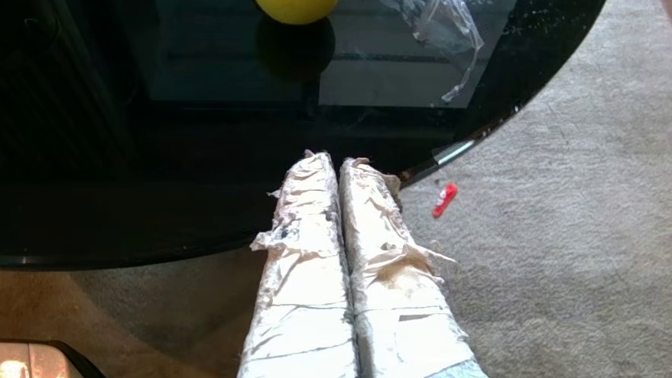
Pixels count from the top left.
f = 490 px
is the spot at (589,187) nearer to camera compared to the spot at (154,292)
(Y/N) -> N
Let me check the distance from the spot at (222,215) to the spot at (605,355). (Unit: cm) Round it. Answer in a sentence. -> Between the spot at (222,215) and the spot at (605,355), the distance is 64 centimeters.
Which of the spot at (652,217) and the spot at (222,215) is at the greater distance from the camera? Answer in a sentence. -> Comparing the spot at (652,217) with the spot at (222,215), the object at greater depth is the spot at (652,217).
Looking at this photo, is the spot at (4,261) farther from the camera than the spot at (113,321)? (Y/N) -> N
Camera distance of the spot at (605,355)? (Unit: cm) Round it. Answer in a sentence. -> The distance from the camera to the spot at (605,355) is 71 centimeters.
